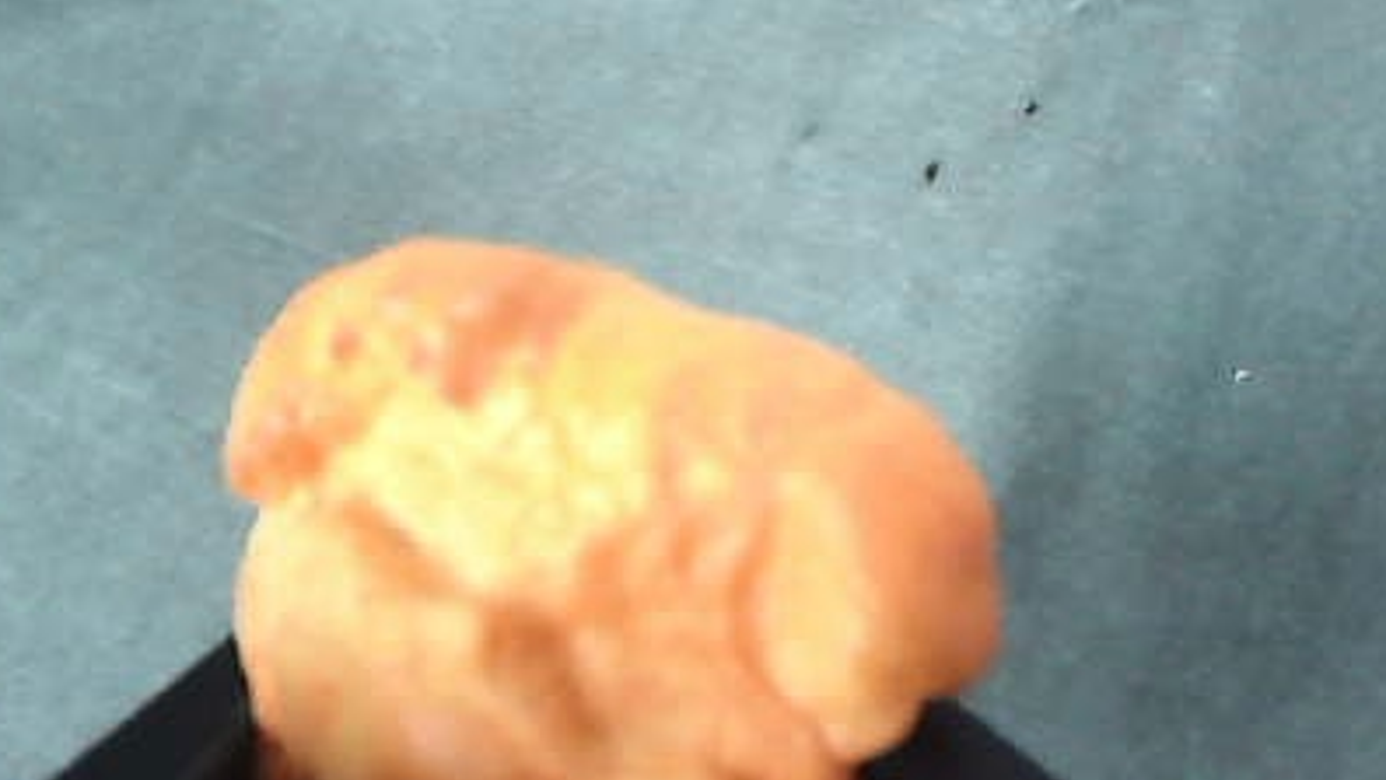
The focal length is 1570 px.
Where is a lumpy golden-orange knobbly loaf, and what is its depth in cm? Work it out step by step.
Position in the image: (617, 564)
Opposite edges: (251, 677), (965, 685)
Span in pixels = sqrt((965 - 251)^2 + (685 - 677)^2) = 714 px
True span ≈ 4.3 cm
Depth = focal length * true span / span in pixels = 1570 * 4.3 / 714 = 9.5 cm
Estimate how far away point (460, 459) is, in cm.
9.5
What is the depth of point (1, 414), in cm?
31.2
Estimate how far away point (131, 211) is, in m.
0.323
